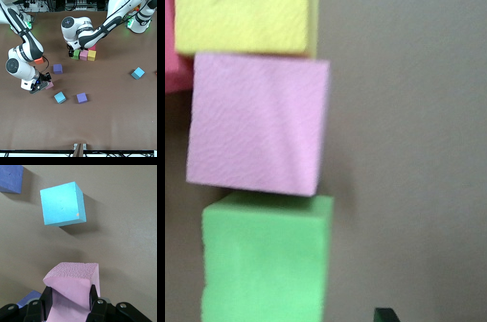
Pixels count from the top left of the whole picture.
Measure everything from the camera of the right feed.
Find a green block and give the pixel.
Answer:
(267, 264)

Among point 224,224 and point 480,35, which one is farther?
point 480,35

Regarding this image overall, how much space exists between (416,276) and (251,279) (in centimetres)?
11.0

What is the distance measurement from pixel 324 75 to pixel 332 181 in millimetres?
79

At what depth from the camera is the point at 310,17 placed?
165mm

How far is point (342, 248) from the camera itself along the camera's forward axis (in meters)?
0.227

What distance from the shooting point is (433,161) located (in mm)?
223

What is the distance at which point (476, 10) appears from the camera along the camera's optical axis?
0.217 metres

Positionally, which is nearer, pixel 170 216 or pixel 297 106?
pixel 297 106

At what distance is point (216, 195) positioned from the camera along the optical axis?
0.225 meters

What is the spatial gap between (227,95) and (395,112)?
0.332 feet

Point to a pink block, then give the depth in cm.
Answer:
[257, 125], 16.6 cm

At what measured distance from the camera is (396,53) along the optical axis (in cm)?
21.9

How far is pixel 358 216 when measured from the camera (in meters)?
0.226

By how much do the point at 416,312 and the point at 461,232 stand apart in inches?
2.24

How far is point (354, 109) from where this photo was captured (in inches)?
8.72

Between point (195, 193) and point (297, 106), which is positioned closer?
point (297, 106)

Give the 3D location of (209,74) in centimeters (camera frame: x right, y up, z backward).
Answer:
(-5.2, 3.8, -16.3)

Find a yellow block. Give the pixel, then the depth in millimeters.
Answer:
[245, 0], 158 millimeters

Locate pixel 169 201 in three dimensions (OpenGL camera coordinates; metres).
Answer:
(-0.099, -0.026, -0.226)
